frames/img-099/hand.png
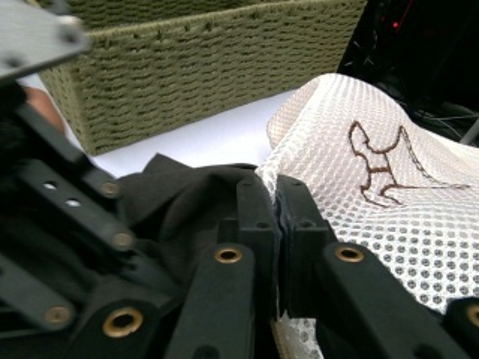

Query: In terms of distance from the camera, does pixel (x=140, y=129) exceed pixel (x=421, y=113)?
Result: no
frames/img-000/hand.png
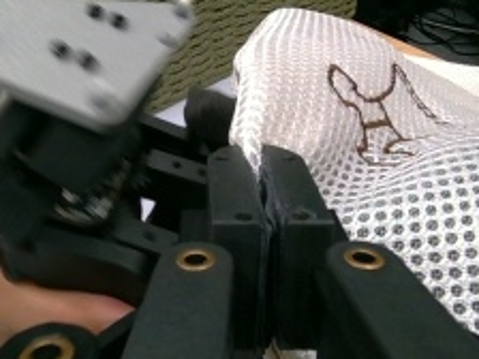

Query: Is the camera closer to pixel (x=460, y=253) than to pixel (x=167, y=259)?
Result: no
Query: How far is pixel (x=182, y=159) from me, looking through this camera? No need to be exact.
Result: around 180 mm
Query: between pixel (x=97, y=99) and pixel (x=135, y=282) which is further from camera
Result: pixel (x=135, y=282)
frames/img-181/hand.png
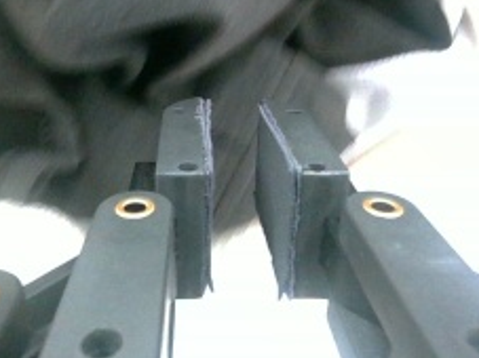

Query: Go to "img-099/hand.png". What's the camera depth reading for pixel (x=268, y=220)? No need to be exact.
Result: around 82 mm
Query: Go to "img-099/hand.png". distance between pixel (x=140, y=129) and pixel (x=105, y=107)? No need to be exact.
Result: around 47 mm
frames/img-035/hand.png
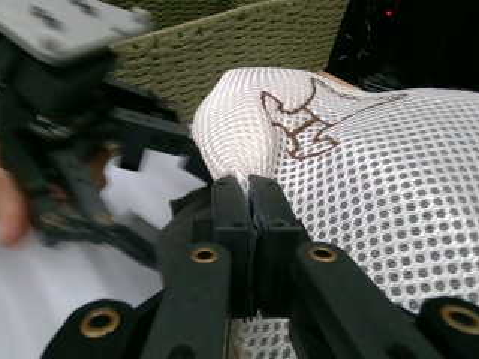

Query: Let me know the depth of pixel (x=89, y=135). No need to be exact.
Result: around 179 mm
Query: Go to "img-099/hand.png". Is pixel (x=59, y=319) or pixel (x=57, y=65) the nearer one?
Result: pixel (x=57, y=65)
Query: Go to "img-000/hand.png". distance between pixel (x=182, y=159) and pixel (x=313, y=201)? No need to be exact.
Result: around 103 mm
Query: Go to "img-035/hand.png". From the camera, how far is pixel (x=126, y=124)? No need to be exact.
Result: around 188 mm
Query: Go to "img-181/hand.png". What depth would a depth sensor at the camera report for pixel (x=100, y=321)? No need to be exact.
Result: around 55 mm
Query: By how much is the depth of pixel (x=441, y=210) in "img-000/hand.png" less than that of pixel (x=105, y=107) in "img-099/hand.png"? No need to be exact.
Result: 159 mm
